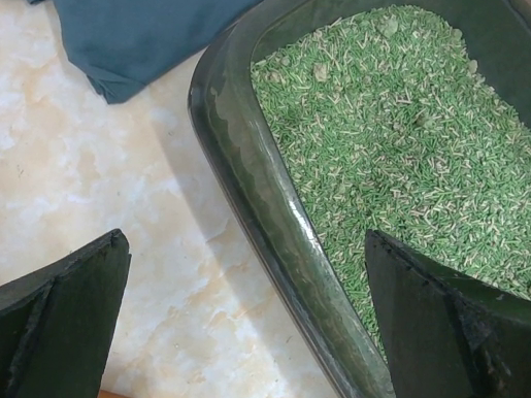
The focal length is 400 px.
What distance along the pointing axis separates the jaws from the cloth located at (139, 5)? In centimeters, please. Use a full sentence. In the pointing direction, the distance still to close between the jaws and the cloth is 23.3 cm.
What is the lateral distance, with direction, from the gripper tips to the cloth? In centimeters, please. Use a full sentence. To be in line with the cloth, the fingertips should slide 8.7 cm left.
